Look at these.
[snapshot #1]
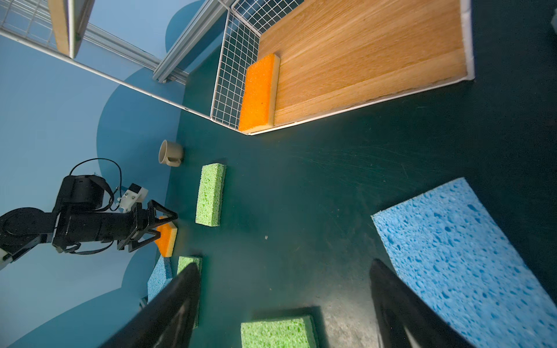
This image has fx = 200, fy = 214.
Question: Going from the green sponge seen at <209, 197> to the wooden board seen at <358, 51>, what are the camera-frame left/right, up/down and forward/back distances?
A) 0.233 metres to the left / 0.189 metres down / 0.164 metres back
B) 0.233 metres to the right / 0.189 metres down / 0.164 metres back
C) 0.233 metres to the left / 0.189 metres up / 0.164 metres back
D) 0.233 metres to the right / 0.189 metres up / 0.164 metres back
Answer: D

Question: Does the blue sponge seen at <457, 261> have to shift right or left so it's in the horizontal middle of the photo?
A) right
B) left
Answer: B

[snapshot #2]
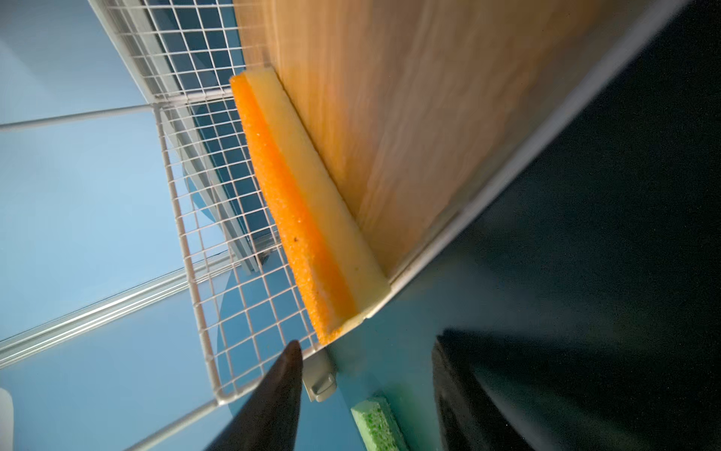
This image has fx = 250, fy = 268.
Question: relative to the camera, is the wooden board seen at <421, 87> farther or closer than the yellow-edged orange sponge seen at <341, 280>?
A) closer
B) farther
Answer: A

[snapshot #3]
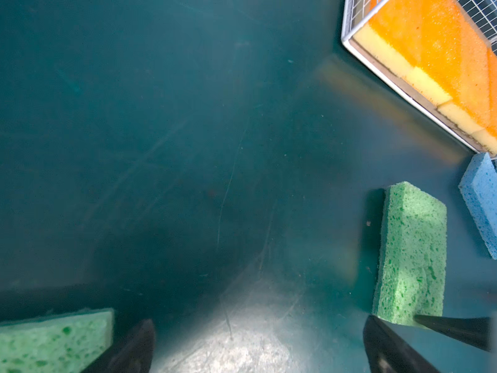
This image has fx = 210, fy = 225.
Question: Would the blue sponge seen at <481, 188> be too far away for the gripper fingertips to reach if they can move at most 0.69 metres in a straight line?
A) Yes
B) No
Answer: B

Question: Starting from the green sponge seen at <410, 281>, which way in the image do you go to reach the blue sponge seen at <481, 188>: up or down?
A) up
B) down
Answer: A

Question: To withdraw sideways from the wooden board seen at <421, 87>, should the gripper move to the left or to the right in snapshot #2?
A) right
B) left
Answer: B

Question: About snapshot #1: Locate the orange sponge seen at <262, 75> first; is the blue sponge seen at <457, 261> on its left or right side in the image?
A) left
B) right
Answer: B

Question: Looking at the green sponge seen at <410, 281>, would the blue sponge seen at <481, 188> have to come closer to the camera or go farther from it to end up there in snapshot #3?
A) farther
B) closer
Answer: B

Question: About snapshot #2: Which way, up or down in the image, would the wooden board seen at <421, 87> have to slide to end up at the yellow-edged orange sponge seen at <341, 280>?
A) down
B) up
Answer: A

